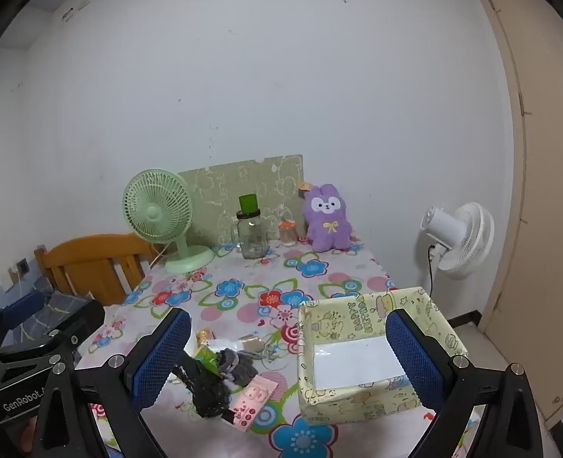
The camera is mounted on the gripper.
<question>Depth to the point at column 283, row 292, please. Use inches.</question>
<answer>roughly 20.5 inches</answer>
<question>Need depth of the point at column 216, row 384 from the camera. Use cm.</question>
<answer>roughly 25.7 centimetres</answer>
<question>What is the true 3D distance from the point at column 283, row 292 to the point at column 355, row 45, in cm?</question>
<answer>roughly 82.8 centimetres</answer>
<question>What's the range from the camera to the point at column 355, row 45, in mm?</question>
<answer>roughly 606 millimetres</answer>
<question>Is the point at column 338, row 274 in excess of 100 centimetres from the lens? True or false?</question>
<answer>false</answer>
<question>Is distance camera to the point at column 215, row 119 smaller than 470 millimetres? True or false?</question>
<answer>false</answer>
